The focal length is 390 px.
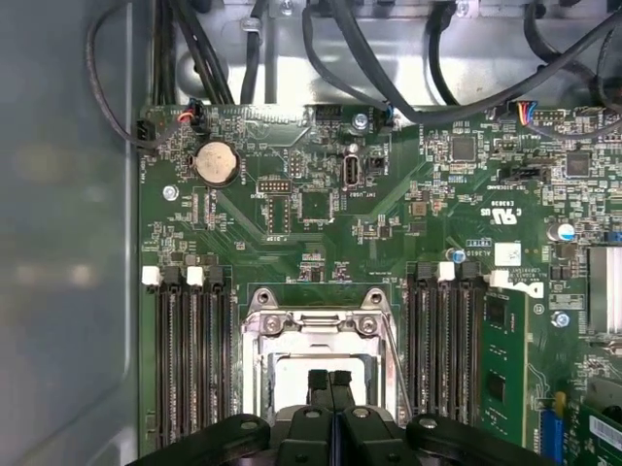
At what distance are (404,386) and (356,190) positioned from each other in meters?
0.100

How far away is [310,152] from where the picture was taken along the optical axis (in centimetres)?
19.3

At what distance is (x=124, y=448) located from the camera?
183 mm

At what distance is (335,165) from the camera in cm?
19.3

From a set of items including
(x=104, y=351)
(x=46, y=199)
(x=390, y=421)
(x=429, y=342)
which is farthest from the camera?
(x=429, y=342)

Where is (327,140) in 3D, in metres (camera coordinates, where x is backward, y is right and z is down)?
(-0.192, 0.009, -0.048)

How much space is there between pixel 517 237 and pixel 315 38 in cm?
14.8

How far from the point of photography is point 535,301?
19.2 centimetres

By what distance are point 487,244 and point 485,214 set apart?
0.050 ft

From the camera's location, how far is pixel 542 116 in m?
0.193

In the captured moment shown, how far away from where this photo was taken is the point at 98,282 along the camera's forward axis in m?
0.161

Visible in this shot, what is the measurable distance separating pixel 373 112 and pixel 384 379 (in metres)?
0.133

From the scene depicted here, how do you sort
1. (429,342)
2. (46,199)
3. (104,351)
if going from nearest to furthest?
(46,199)
(104,351)
(429,342)

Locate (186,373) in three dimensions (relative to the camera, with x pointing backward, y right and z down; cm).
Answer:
(-18.9, -6.0, 6.7)

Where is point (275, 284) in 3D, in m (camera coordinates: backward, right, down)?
(-0.192, -0.016, 0.024)

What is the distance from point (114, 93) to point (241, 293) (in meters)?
0.109

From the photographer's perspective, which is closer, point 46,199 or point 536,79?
point 46,199

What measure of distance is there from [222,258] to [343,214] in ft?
0.211

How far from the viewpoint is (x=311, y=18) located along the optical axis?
0.205m

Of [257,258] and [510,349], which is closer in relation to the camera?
[510,349]

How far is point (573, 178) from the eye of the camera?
192 mm

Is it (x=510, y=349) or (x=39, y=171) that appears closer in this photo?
(x=39, y=171)

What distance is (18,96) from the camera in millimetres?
117
